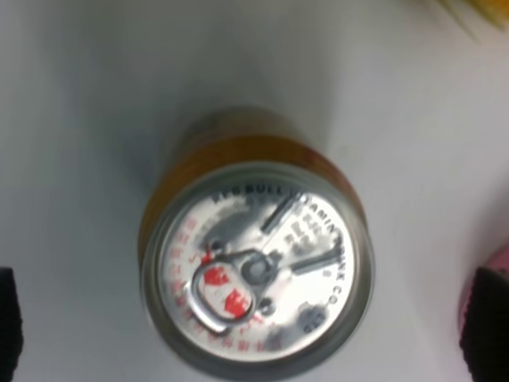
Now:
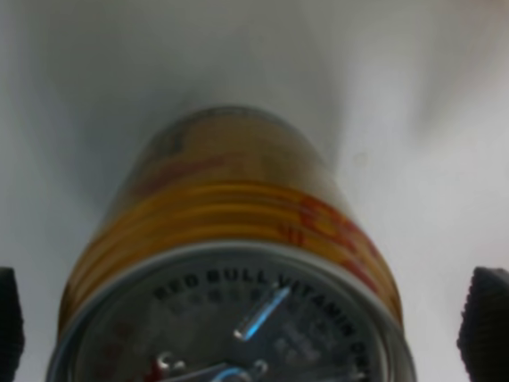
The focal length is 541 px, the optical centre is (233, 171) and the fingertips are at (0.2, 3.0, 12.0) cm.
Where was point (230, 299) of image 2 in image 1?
[259, 204]
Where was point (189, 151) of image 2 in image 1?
[224, 125]
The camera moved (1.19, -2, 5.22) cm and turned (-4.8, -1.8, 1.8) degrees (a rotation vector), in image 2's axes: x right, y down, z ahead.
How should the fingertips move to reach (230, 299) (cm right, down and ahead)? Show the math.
Same point in image 1: (259, 204)
Lens distortion: small
Corrected for the turn = (259, 204) rotated by (4.8, 1.8, -1.8) degrees = (276, 158)
Parallax in y = 158 - 299 = -141 px
Pixels from centre = 158 - 171 = -13 px
Depth = (focal length * move down - pixels from centre * move ahead) / parallax = (541 * (-2) - (-13) * 5.22) / (-141) = (-1082 - (-67.86)) / (-141) = -1014.14 / (-141) = 7.2 cm
Right of the camera = (x - centre x) * depth / focal length = (230 - 233) * 7.2 / 541 = 0.0 cm
Down from the camera = (y - centre y) * depth / focal length = (299 - 171) * 7.2 / 541 = 1.7 cm
Offset = (right, down, depth) - fingertips = (0.0, 1.7, 7.2) - (0.2, 3.0, 12.0) = (-0.2, -1.3, -4.8) cm
Between the fingers? no
